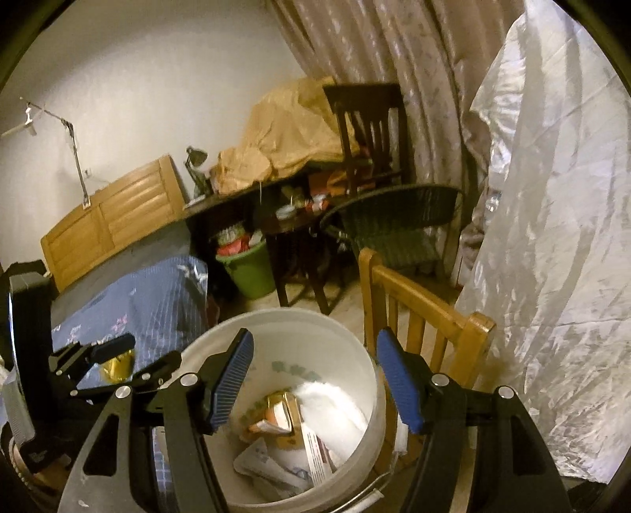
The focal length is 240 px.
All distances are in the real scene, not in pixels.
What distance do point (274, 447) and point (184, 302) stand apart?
0.422 meters

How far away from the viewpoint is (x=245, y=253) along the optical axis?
1227mm

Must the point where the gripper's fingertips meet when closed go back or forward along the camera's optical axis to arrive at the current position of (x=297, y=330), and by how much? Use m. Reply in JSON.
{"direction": "forward", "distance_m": 0.179}

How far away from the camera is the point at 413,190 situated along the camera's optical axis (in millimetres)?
551

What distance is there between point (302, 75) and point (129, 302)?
6.903 feet

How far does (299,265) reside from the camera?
1.303m

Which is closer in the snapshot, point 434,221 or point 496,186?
point 496,186

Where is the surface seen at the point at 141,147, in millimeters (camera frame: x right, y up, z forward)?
(-1361, 952, 1358)

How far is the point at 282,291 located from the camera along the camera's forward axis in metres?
1.213

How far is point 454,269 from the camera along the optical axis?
976 millimetres

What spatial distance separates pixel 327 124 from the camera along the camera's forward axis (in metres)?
1.143

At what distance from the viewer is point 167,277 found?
0.644 meters

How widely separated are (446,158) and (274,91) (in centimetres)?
126.9

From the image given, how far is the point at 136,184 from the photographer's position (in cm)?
141.5

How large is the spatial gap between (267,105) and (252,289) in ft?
4.078

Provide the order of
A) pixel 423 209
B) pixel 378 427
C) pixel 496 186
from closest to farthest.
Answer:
pixel 378 427 < pixel 496 186 < pixel 423 209

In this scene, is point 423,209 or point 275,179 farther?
point 275,179

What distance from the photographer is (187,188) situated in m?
1.653

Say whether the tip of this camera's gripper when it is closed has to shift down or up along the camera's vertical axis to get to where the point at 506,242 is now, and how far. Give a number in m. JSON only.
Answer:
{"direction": "up", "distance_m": 0.069}

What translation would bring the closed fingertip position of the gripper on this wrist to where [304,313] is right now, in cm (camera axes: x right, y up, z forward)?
(-1.4, -1.7, 16.0)

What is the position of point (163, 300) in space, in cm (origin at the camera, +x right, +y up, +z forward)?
(-37.4, -7.8, 51.0)

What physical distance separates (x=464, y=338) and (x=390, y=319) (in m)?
0.177

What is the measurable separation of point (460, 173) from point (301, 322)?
0.900m

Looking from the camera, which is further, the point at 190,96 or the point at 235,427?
the point at 190,96

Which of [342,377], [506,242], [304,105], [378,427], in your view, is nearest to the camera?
[378,427]

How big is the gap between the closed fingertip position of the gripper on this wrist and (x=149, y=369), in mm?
135

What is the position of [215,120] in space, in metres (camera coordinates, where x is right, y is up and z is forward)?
(-0.795, 1.185, 1.542)
